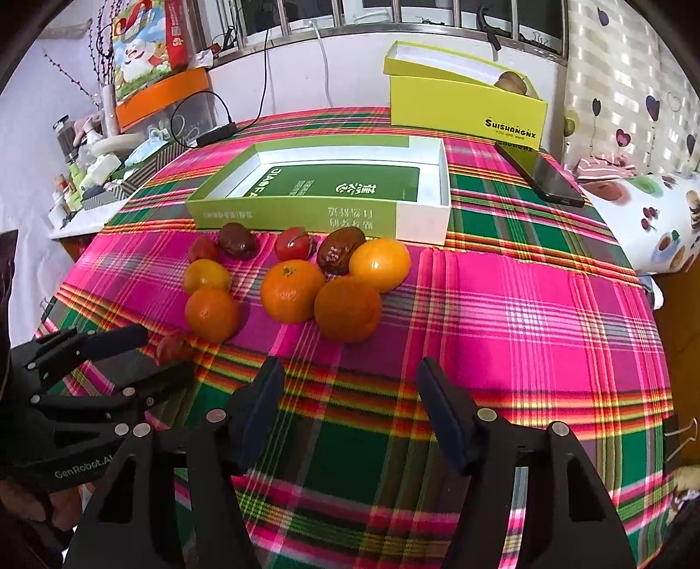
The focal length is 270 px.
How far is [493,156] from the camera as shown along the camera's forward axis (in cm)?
30.7

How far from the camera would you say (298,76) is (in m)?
0.523

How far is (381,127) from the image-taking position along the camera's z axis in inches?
15.80

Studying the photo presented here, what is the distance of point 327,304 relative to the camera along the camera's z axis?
0.134 meters

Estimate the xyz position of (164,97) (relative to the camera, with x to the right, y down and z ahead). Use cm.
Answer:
(-46.4, -49.4, 41.9)

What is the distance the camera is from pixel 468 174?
270 millimetres

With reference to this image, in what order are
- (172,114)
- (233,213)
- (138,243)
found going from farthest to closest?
(172,114) → (138,243) → (233,213)

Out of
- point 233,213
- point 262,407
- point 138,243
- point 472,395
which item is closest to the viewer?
point 262,407

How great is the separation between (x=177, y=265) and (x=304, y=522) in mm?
235

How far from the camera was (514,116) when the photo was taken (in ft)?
1.012

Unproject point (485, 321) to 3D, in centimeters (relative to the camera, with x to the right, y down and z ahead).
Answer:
(8.6, 1.7, 15.2)

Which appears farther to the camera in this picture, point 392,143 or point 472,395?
point 392,143

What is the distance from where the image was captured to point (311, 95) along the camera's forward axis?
564 millimetres

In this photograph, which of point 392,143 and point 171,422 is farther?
point 392,143

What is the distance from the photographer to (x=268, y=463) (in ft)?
0.373

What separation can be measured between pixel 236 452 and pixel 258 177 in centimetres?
32.2

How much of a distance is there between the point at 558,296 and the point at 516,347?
6.4 centimetres

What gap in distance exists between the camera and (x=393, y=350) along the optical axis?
0.487 feet

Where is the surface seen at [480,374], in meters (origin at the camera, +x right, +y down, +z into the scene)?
(0.073, 0.045, 0.132)

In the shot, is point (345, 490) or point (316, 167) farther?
point (316, 167)

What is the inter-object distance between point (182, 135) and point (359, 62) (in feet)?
1.650

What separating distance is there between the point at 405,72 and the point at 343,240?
0.364 m

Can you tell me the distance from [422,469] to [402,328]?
0.266 feet
